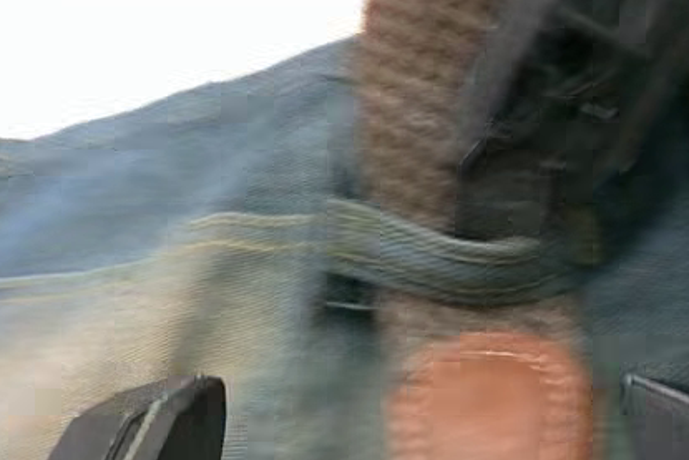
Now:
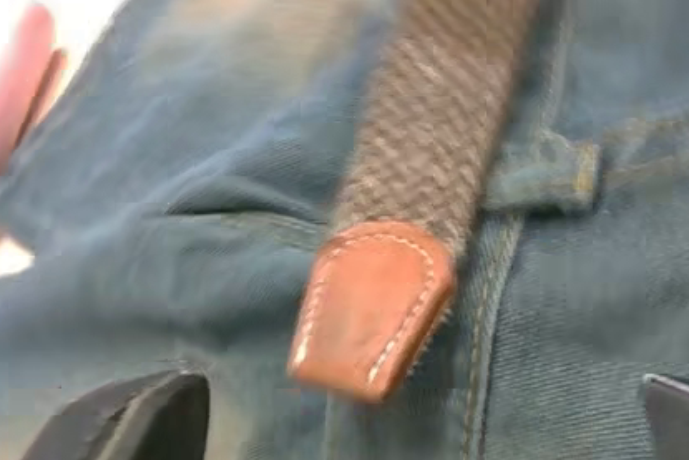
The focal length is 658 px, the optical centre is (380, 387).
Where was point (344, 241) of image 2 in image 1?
moved
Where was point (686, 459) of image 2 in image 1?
on the gripper
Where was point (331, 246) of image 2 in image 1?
moved
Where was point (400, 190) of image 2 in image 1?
moved
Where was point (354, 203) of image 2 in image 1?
moved
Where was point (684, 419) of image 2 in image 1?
on the gripper
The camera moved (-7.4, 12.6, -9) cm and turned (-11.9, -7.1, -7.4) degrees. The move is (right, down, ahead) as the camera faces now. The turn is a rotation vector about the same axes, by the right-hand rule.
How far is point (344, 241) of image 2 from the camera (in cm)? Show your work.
In image 1: it moved, so can't triangulate
Estimated depth ≈ 13.0 cm
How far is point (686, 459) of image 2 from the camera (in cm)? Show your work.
In image 1: it moves with the camera, so can't triangulate
Estimated depth ≈ 8.3 cm
